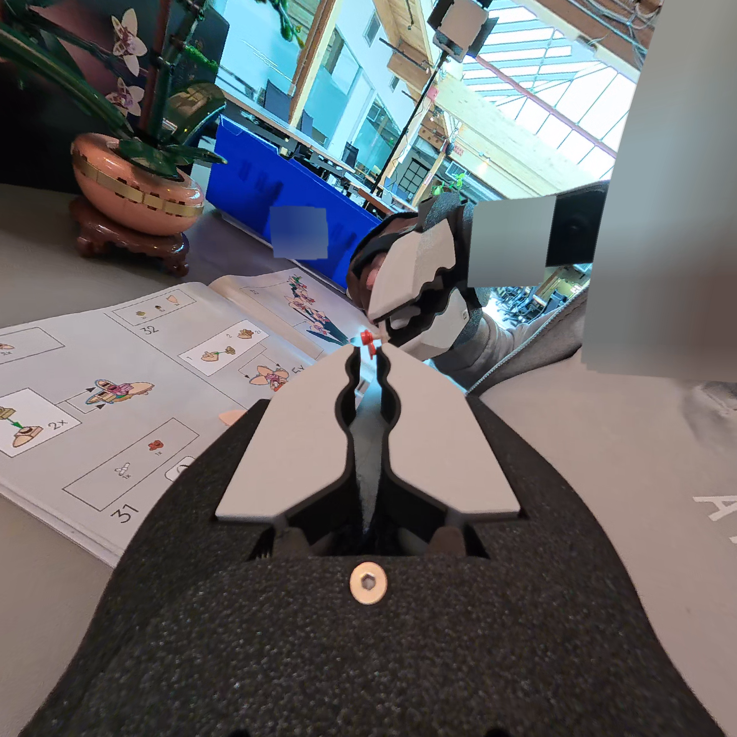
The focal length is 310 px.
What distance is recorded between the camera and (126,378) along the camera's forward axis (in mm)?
172

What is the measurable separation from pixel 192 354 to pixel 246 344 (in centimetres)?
4.5

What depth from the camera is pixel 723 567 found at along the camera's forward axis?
0.371ft

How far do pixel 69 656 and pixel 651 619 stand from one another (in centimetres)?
19.6

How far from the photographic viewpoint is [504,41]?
4.215 m

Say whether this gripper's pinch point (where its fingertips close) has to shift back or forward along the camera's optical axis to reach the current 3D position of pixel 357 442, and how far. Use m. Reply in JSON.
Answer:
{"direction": "forward", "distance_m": 0.094}

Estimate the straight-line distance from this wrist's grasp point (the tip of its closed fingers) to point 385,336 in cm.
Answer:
1.1

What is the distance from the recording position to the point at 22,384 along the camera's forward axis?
0.142 meters

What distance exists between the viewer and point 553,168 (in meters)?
4.922

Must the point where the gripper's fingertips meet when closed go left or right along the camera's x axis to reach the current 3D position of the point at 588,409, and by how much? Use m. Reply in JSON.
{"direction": "right", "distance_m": 0.143}

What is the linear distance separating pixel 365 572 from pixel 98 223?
0.296 m

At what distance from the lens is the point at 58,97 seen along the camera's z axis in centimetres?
23.6

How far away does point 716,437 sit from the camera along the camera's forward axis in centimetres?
14.4

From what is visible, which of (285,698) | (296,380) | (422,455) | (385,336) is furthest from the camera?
(385,336)

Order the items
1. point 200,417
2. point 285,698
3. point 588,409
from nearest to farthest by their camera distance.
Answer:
1. point 285,698
2. point 200,417
3. point 588,409

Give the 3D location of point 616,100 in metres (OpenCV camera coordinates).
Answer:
(3.185, -3.442, 3.975)

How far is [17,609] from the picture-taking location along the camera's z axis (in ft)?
0.310

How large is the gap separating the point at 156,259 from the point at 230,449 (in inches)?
10.91

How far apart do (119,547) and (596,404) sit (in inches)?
10.23

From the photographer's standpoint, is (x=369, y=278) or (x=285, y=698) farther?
(x=369, y=278)

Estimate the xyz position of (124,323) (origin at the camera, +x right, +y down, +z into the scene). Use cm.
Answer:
(-15.9, -2.9, 20.1)

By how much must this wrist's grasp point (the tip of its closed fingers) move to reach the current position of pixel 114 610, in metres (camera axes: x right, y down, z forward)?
(-0.041, 0.048, -0.094)

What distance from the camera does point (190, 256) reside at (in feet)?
1.030

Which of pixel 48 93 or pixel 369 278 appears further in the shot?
pixel 48 93

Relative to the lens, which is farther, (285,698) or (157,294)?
(157,294)

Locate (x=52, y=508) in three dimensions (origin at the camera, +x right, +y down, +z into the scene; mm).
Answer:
(-118, 52, 116)

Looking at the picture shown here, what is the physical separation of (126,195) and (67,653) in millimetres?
249
